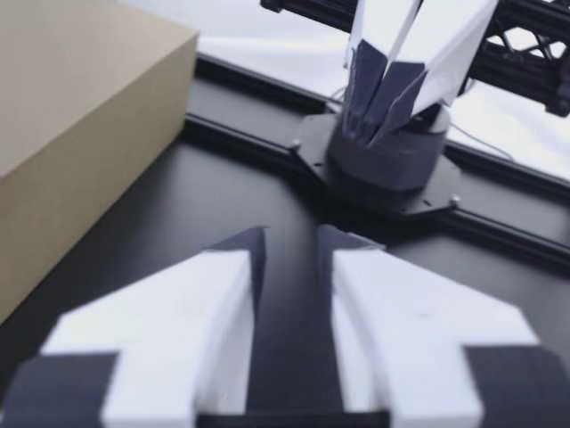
> depth check: the surface at <69, 141> vs the surface at <290, 292>, which is farther
surface at <290, 292>
> How far away from the viewer does the surface at <208, 226> sit? (Unit: inches)
21.1
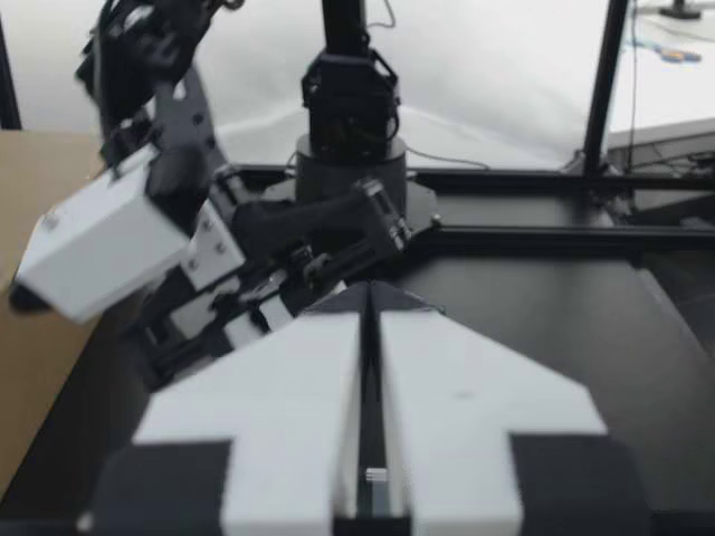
> depth check: the surface at <374, 274> vs the surface at <44, 29>, which is farther
surface at <44, 29>
> How far away from the viewer does the surface at <1, 303> sit? (Unit: inches)
18.1
